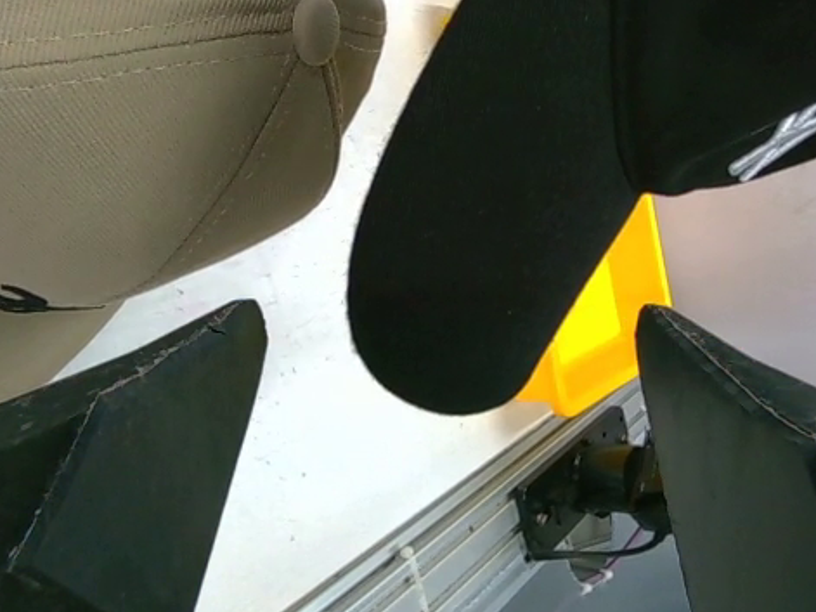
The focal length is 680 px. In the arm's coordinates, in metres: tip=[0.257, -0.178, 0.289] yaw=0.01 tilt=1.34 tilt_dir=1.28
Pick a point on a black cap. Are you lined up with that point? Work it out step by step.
Black cap: pixel (714, 2)
Spot straight below the gripper: (447, 319)
Error right in the picture ~ 0.001 m
Error up in the picture ~ 0.052 m
Picture right, in the arm's axes = (cos(yaw), sin(yaw)) = (cos(0.01), sin(0.01)) = (1.000, 0.010)
Picture up, in the arm's axes = (-sin(yaw), cos(yaw)) = (-0.010, 1.000)
Move = error right * picture right + error up * picture up = 0.001 * (1.000, 0.010) + 0.052 * (-0.010, 1.000) = (0.000, 0.052) m
New position = tip + move = (0.257, -0.178) + (0.000, 0.052) = (0.257, -0.126) m
Length of the move = sqrt(0.000**2 + 0.052**2) = 0.052 m
Lined up (within 0.02 m)? 0.052 >= 0.02, so no
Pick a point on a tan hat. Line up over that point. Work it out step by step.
Tan hat: pixel (160, 19)
Spot straight below the gripper: (447, 319)
Error right in the picture ~ -0.060 m
Error up in the picture ~ 0.055 m
Picture right, in the arm's axes = (cos(yaw), sin(yaw)) = (cos(0.01), sin(0.01)) = (1.000, 0.010)
Picture up, in the arm's axes = (-sin(yaw), cos(yaw)) = (-0.010, 1.000)
Move = error right * picture right + error up * picture up = -0.060 * (1.000, 0.010) + 0.055 * (-0.010, 1.000) = (-0.061, 0.054) m
New position = tip + move = (0.257, -0.178) + (-0.061, 0.054) = (0.196, -0.124) m
Length of the move = sqrt((-0.061)**2 + 0.054**2) = 0.081 m
Lined up before the move (within 0.02 m)? 0.081 >= 0.02, so no
